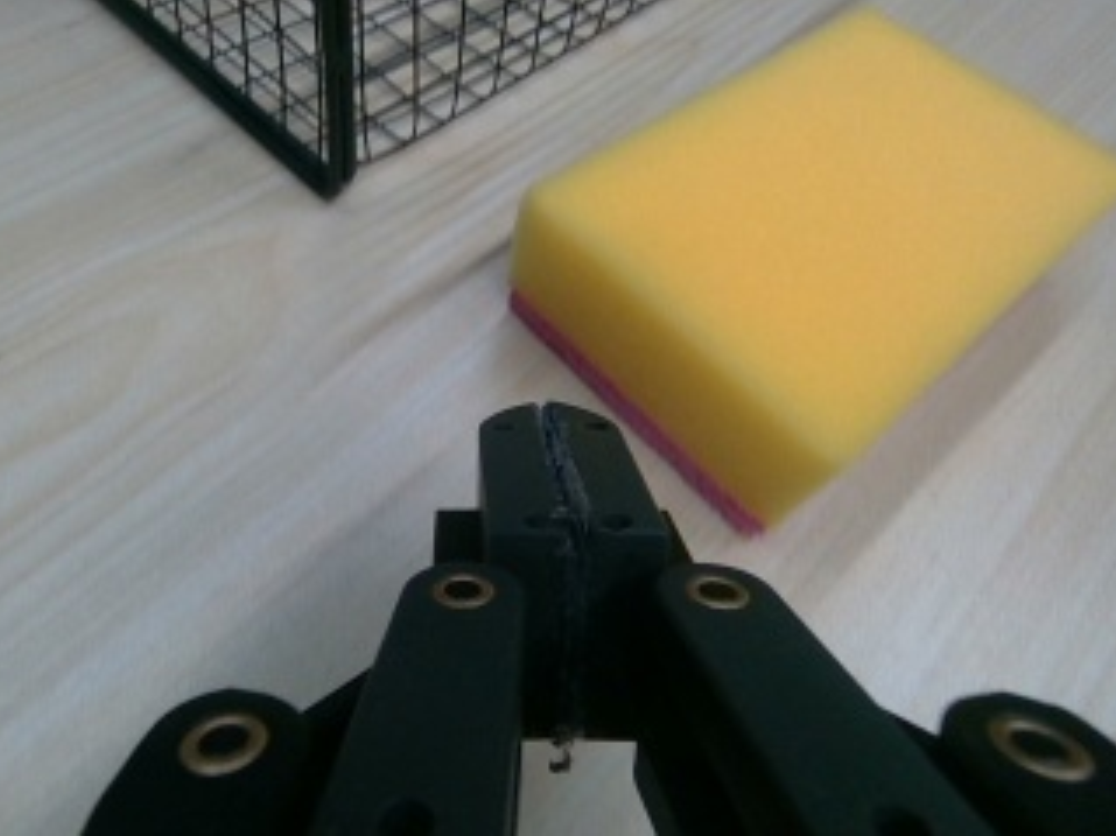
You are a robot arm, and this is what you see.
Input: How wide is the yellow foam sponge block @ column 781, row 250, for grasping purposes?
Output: 6.8 centimeters wide.
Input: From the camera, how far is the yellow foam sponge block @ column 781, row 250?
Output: Estimated at 13.4 centimeters.
